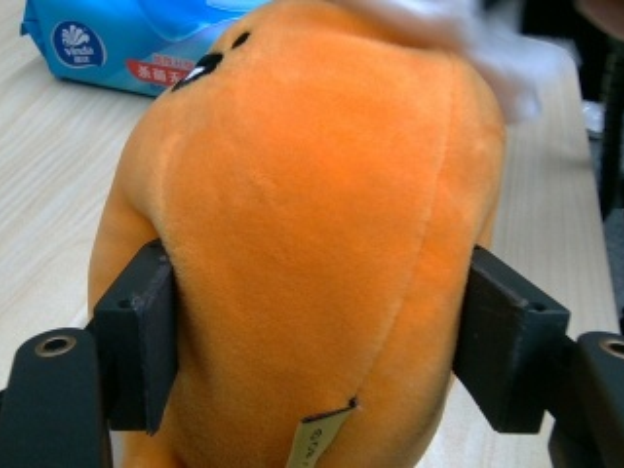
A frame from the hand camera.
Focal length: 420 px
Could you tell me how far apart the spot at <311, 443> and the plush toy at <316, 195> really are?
About 4.1 centimeters.
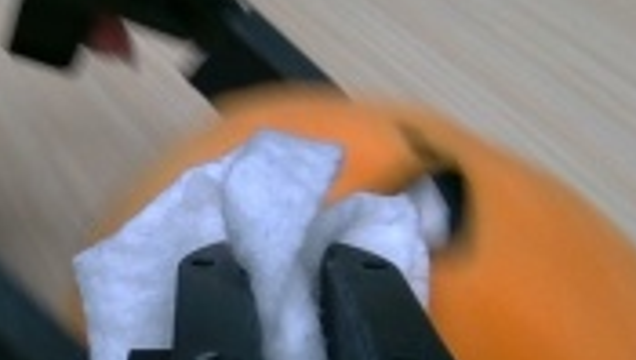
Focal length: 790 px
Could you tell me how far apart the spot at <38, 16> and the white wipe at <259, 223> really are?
About 10.1 centimeters.
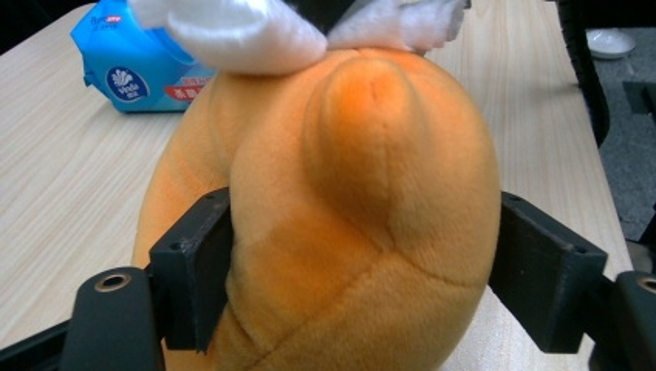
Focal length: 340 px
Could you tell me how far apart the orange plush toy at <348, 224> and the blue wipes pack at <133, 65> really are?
About 24.1 centimeters.
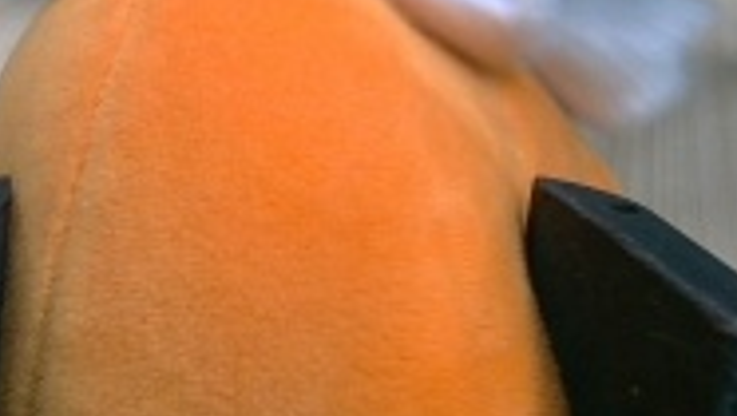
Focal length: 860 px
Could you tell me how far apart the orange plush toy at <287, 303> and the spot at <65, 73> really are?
About 3.7 centimeters.
